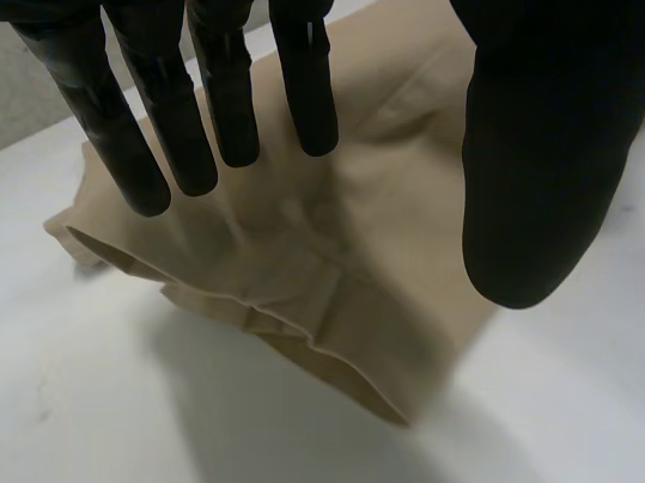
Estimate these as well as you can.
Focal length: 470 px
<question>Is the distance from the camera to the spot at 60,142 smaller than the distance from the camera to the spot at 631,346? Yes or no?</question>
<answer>No</answer>
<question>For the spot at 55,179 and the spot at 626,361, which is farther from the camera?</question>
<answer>spot at 55,179</answer>
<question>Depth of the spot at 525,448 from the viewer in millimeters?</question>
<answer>164</answer>
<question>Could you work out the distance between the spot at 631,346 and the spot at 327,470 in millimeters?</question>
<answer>130</answer>
